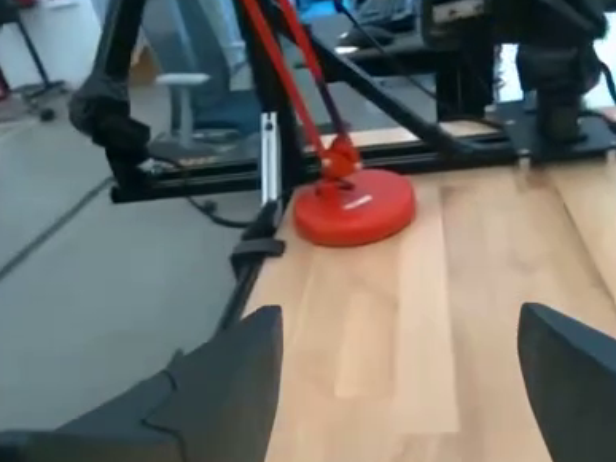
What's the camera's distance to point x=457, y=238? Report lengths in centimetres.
54.0
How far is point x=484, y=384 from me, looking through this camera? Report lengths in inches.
14.5
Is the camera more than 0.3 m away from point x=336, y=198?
Yes
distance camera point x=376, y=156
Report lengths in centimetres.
73.0
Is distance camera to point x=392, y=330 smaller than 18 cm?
No
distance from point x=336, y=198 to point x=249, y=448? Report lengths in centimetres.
52.6
